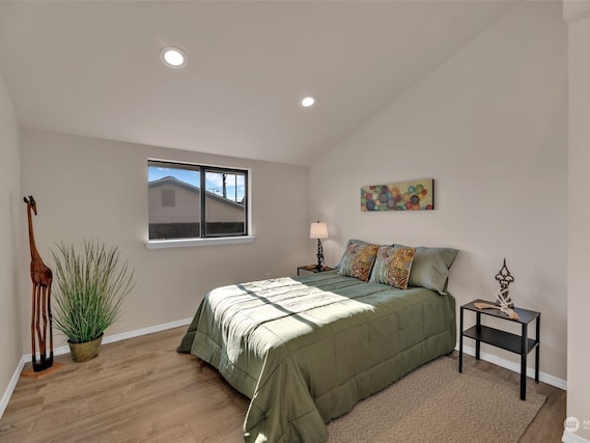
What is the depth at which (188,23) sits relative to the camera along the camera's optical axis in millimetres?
2101

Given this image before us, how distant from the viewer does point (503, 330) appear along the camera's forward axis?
2.49 meters

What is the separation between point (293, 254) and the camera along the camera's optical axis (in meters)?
4.59

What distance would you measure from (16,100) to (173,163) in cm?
142

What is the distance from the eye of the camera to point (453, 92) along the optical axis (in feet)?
9.40

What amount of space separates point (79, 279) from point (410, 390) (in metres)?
2.97

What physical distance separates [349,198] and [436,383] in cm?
240

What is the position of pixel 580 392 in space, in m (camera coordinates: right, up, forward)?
(1.62, -0.97, 1.59)

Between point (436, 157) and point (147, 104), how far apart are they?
2.86 metres

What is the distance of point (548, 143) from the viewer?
7.40ft

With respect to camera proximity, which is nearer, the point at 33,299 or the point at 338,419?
the point at 338,419

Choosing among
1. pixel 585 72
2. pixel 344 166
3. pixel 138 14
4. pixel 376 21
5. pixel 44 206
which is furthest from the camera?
pixel 344 166

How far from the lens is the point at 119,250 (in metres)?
3.22

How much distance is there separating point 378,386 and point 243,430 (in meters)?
0.99

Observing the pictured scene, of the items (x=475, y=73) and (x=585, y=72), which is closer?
(x=585, y=72)

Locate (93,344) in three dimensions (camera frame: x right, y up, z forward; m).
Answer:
(-1.83, -1.13, 2.79)

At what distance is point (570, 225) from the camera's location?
5.34 feet

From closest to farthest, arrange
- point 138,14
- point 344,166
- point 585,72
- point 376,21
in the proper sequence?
point 585,72
point 138,14
point 376,21
point 344,166

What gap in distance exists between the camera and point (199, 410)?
2.04 m

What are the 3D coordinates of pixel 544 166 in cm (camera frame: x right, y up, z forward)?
(202, 44, 228)

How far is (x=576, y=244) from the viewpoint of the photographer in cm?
160

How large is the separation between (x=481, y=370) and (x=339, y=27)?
3076 mm

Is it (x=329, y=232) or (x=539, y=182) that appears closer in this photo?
(x=539, y=182)
